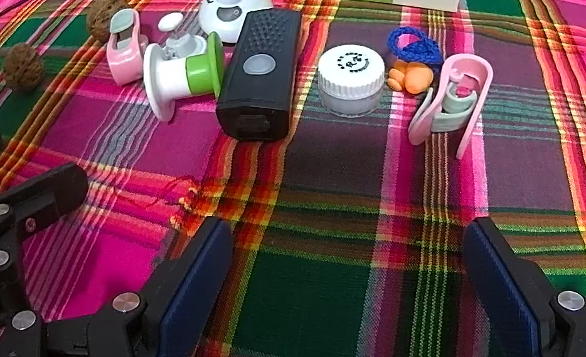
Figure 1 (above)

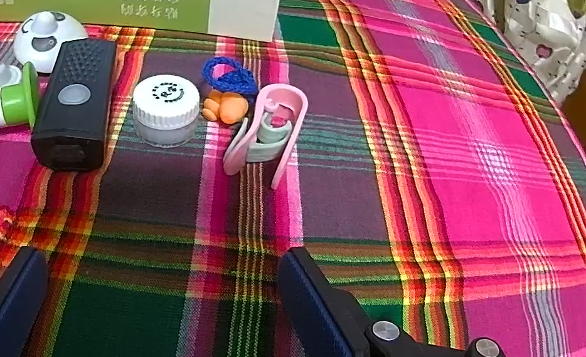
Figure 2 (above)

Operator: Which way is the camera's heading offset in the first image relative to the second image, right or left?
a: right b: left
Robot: b
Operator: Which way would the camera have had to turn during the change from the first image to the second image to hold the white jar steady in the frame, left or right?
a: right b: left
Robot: b
